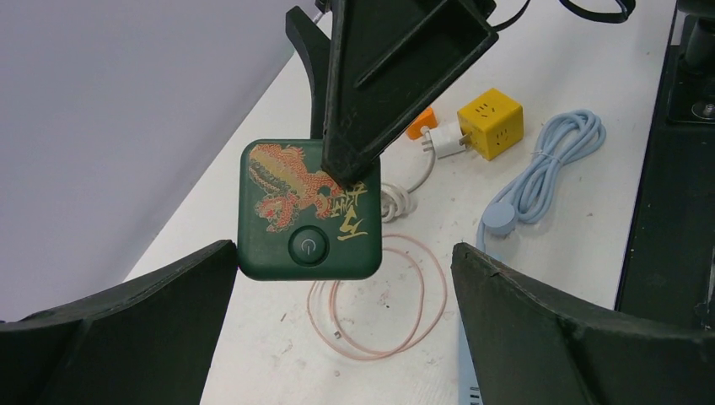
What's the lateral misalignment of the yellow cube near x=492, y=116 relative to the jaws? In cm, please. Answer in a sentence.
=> The side-to-side move that centers the gripper on the yellow cube near x=492, y=116 is 17.4 centimetres right.
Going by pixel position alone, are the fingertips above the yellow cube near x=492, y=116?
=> No.
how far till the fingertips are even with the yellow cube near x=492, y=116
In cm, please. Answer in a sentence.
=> The approach depth from the fingertips to the yellow cube near x=492, y=116 is about 29.8 centimetres.
